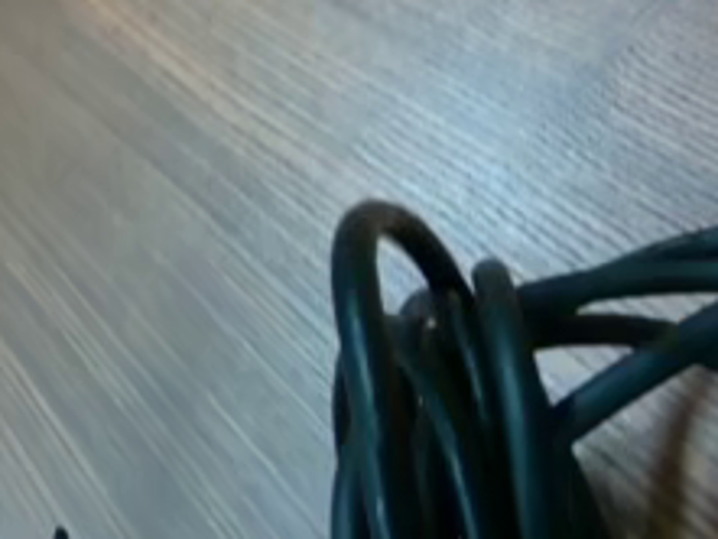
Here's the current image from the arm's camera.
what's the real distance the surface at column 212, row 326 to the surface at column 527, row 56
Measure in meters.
0.099 m

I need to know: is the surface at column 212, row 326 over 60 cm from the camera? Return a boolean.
false

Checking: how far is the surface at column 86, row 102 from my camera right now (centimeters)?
32.4 cm

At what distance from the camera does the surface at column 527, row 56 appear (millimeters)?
265 mm

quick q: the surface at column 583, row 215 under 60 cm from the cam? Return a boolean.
true

